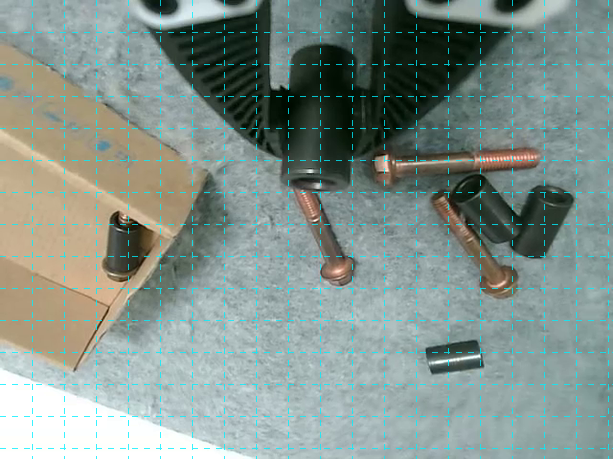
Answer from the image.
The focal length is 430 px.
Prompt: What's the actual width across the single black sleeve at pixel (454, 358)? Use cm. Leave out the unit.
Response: 1.7

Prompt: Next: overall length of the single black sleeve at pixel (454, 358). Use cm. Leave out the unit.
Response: 3.4

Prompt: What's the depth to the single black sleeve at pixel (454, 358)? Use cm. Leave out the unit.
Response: 28.0

